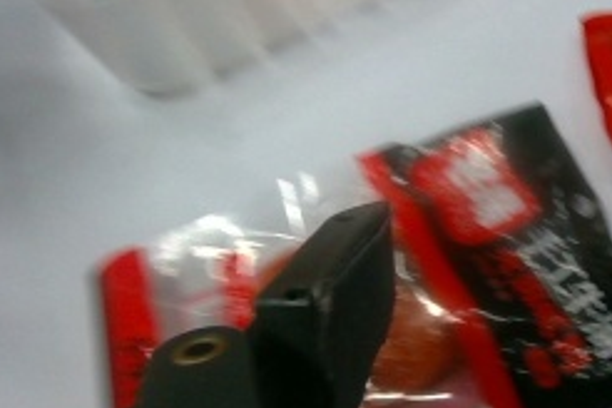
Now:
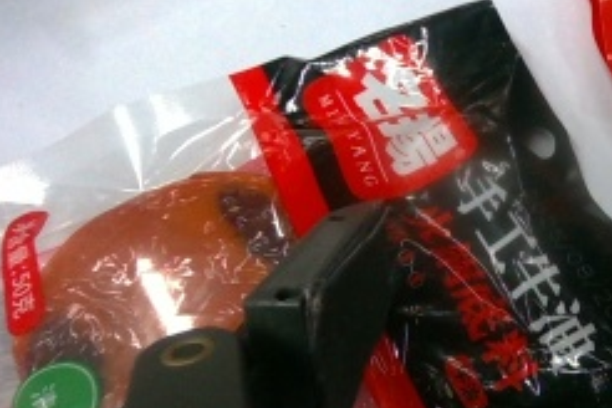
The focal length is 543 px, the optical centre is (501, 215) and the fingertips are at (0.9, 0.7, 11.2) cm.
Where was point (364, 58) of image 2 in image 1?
[451, 144]
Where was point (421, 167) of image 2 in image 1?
[500, 222]
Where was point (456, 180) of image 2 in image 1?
[525, 231]
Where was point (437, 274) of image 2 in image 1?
[516, 293]
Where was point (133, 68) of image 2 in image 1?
[269, 155]
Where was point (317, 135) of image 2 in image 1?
[422, 199]
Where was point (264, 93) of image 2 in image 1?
[381, 169]
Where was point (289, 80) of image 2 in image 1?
[398, 160]
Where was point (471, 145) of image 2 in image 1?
[534, 207]
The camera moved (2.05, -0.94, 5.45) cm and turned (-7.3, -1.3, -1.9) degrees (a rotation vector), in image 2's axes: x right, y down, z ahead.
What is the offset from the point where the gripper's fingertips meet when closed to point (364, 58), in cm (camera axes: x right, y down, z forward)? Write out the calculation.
Match in image 1: (451, 144)
Lens distortion: small
Without the rotation = (451, 144) rotated by (7.3, 1.3, 1.9) degrees = (466, 71)
Disparity in x = 466 - 364 = 102 px
Pixels from centre = 466 - 501 = -35 px
Depth = (focal length × move right - pixels from centre × move ahead) / disparity = (543 × 2.05 - (-35) × 5.45) / 102 = (1113.15 - (-190.75)) / 102 = 1303.9 / 102 = 12.8 cm
Right of the camera = (x - centre x) × depth / focal length = (364 - 501) × 12.8 / 543 = -3.2 cm
Down from the camera = (y - centre y) × depth / focal length = (58 - 215) × 12.8 / 543 = -3.7 cm
Offset = (right, down, depth) - fingertips = (-3.2, -3.7, 12.8) - (0.9, 0.7, 11.2) = (-4.1, -4.4, 1.6) cm
If I closed now, would that point be between the fingertips? no
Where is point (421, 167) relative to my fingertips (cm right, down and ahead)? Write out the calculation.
Match in image 1: (500, 222)
Lens distortion: small
Without the rotation = (500, 222) rotated by (7.3, 1.3, 1.9) degrees = (513, 153)
Disparity in x = 513 - 421 = 92 px
Pixels from centre = 513 - 501 = 12 px
Depth = (focal length × move right - pixels from centre × move ahead) / disparity = (543 × 2.05 - 12 × 5.45) / 92 = (1113.15 - 65.4) / 92 = 1047.75 / 92 = 11.4 cm
Right of the camera = (x - centre x) × depth / focal length = (421 - 501) × 11.4 / 543 = -1.7 cm
Down from the camera = (y - centre y) × depth / focal length = (167 - 215) × 11.4 / 543 = -1.0 cm
Offset = (right, down, depth) - fingertips = (-1.7, -1.0, 11.4) - (0.9, 0.7, 11.2) = (-2.6, -1.7, 0.2) cm
If I closed now, would that point be between the fingertips? maybe
